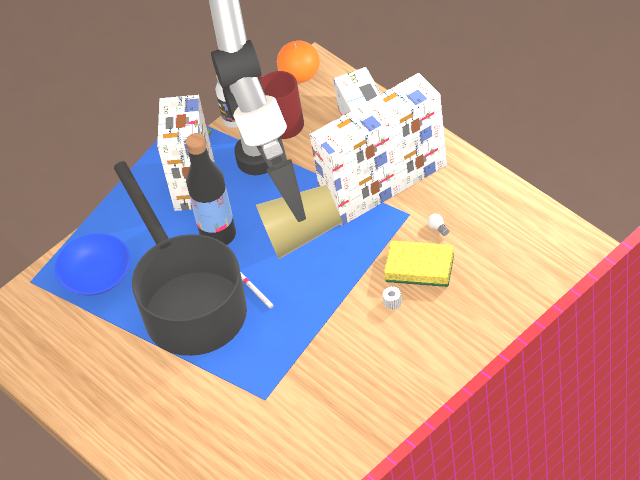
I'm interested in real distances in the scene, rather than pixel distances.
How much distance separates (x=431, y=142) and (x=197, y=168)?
1.294 ft

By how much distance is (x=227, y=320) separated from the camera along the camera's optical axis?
3.085 m

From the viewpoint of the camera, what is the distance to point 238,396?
3.059m

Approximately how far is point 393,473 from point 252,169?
70.7 centimetres

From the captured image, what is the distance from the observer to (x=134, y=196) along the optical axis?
3.188 metres

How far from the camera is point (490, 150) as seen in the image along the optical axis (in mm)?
4269

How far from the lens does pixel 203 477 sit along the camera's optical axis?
297.4 cm

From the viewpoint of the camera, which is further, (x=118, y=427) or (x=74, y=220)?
(x=74, y=220)

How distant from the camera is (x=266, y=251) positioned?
3230 millimetres

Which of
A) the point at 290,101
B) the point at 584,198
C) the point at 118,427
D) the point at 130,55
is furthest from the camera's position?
the point at 130,55

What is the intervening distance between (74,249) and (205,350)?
308mm

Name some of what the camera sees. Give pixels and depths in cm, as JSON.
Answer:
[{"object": "bulb", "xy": [437, 224], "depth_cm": 320.1}, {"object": "bottle", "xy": [208, 193], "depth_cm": 314.1}]

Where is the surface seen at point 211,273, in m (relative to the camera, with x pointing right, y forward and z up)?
(-0.175, 3.209, -0.054)

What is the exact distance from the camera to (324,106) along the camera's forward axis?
3.417 meters

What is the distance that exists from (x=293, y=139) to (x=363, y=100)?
0.149 meters

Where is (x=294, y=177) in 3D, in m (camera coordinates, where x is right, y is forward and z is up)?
(-0.037, 2.924, 0.092)

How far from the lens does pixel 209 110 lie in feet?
14.554
